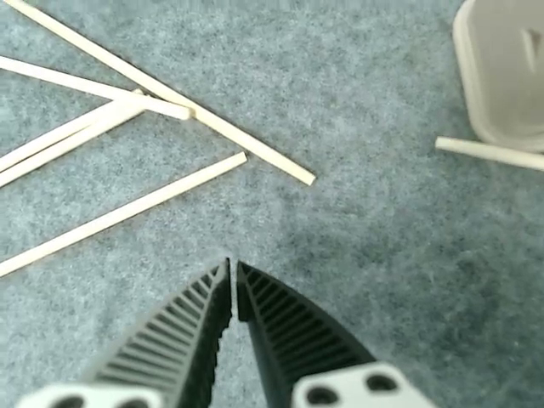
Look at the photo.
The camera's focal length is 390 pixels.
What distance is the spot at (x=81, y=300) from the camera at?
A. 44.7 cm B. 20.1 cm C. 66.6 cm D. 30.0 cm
B.
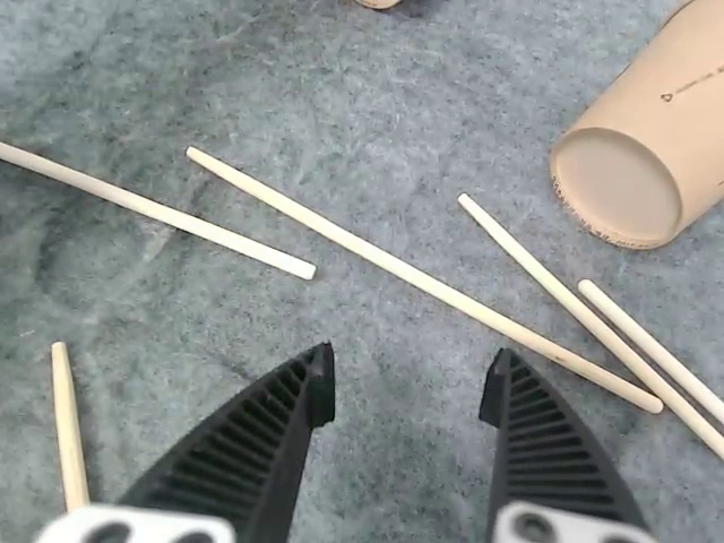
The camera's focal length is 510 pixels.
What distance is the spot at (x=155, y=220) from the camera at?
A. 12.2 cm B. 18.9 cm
B.
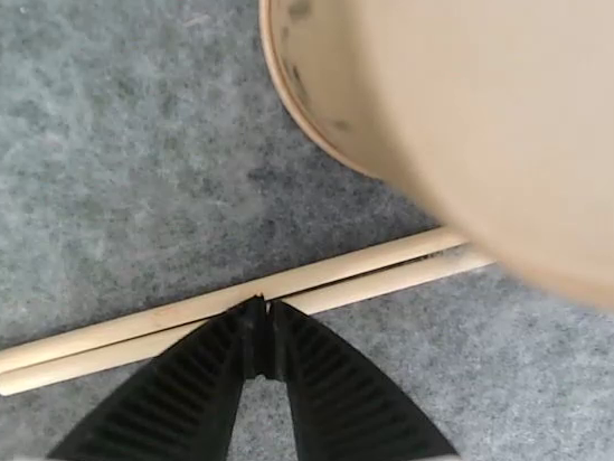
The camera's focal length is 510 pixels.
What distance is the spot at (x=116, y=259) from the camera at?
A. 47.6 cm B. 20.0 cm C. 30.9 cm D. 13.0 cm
D.
